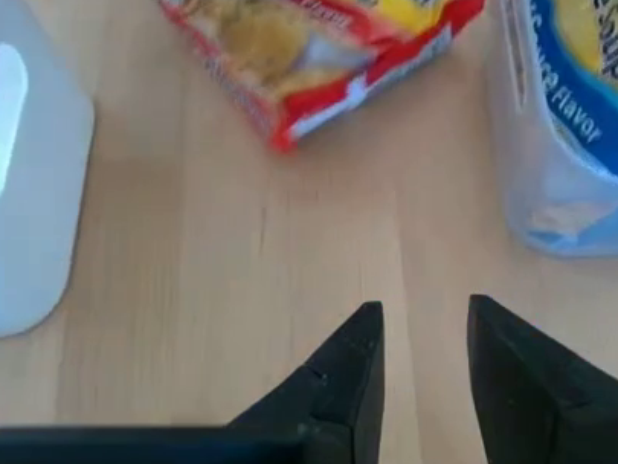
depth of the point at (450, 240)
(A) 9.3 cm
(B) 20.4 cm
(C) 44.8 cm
B
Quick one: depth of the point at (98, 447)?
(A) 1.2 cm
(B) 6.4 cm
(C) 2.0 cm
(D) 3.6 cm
D
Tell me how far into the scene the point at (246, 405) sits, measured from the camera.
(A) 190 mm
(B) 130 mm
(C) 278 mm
A
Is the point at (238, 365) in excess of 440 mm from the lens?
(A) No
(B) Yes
A
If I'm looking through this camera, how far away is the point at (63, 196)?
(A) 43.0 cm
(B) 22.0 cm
B
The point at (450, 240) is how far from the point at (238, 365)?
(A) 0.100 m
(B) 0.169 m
A
